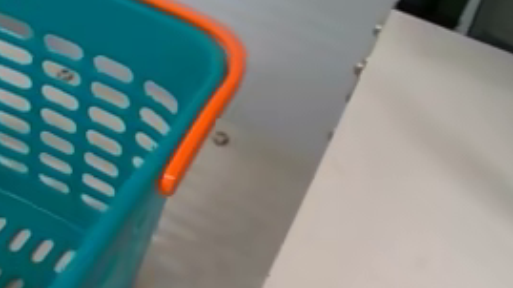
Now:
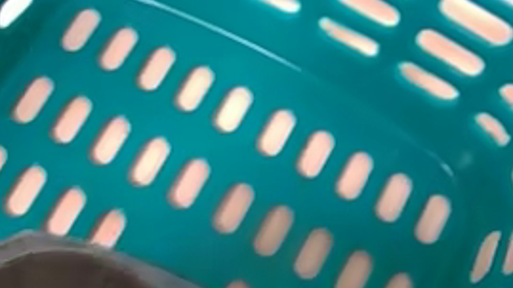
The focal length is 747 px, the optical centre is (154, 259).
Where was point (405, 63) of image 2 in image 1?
[83, 195]
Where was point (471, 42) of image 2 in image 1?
[105, 178]
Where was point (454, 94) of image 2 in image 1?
[106, 207]
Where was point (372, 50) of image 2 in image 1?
[66, 190]
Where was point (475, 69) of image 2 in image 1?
[112, 192]
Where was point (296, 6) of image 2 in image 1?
[25, 169]
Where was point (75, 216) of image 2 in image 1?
out of view
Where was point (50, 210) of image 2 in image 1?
out of view
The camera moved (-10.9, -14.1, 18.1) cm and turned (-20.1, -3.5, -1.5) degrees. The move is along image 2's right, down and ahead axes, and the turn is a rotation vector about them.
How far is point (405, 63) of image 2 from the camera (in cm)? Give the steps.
Same point in image 1: (83, 195)
Lens distortion: small
Without the rotation = (83, 195) rotated by (20.1, 3.5, 1.5) degrees = (130, -90)
Disparity in x = 130 - 405 = -275 px
Pixels from centre = 130 - 154 = -24 px
Depth = (focal length × move right - pixels from centre × move ahead) / disparity = (747 × (-10.9) - (-24) × 18.1) / (-275) = (-8142.3 - (-434.4)) / (-275) = -7707.9 / (-275) = 28.0 cm
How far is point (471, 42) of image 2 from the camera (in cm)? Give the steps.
Same point in image 1: (105, 178)
Lens distortion: small
Without the rotation = (105, 178) rotated by (20.1, 3.5, 1.5) degrees = (154, -110)
Disparity in x = 154 - 471 = -317 px
Pixels from centre = 154 - 154 = 0 px
Depth = (focal length × move right - pixels from centre × move ahead) / disparity = (747 × (-10.9) - 0 × 18.1) / (-317) = (-8142.3 - 0) / (-317) = -8142.3 / (-317) = 25.7 cm
